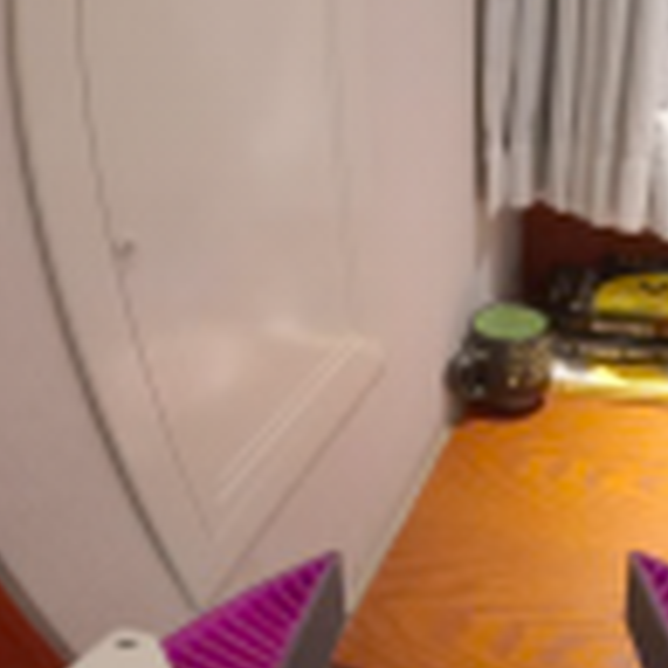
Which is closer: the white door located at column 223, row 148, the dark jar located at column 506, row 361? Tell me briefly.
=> The white door is closer.
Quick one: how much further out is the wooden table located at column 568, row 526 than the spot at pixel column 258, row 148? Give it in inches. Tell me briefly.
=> Approximately 7.5 in.
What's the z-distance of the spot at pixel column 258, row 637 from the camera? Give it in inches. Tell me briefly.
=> The depth is 4.4 in.
